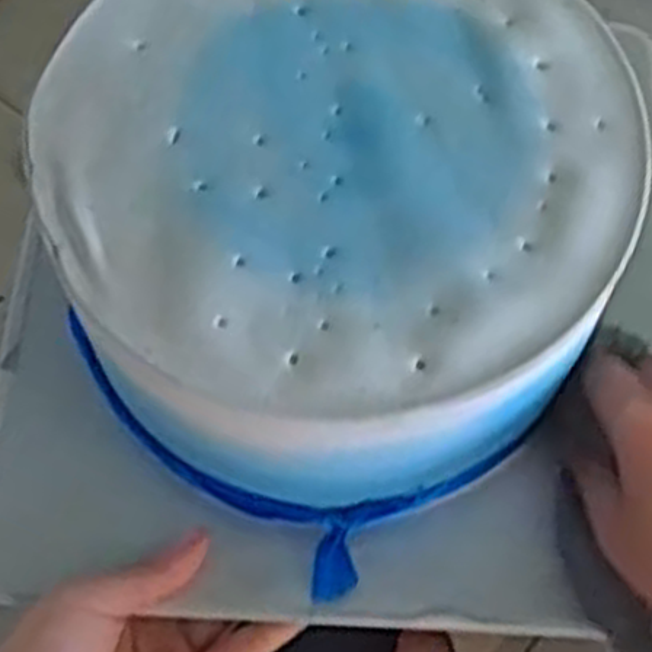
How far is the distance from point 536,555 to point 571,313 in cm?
11.1

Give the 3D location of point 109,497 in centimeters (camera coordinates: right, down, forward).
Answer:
(-7.8, 6.1, 40.7)

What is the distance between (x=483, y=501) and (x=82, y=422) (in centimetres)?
15.1

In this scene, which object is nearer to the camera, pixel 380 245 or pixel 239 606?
pixel 380 245

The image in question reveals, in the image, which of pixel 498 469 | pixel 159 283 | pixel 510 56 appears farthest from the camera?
pixel 498 469

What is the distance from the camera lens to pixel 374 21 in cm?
38.0

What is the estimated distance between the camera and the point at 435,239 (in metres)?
0.343

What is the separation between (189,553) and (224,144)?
142mm

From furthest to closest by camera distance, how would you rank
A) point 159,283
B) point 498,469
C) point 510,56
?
point 498,469 > point 510,56 > point 159,283

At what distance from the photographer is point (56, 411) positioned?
1.389ft

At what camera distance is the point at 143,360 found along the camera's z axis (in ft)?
1.078

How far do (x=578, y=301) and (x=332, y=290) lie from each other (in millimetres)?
74

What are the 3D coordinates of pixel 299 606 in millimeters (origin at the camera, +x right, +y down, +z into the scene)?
(-9, 97, 398)

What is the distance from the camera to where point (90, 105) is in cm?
36.7

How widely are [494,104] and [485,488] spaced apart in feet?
0.470

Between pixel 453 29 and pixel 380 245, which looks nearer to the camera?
pixel 380 245

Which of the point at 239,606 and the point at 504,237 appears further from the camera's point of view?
the point at 239,606

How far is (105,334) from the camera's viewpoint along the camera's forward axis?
1.091 feet

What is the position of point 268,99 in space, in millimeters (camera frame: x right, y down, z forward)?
(-19, -76, 367)

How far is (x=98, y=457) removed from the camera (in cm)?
41.3

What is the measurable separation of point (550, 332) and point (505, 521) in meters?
0.107

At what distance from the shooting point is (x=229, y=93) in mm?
369

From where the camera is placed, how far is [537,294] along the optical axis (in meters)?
0.334
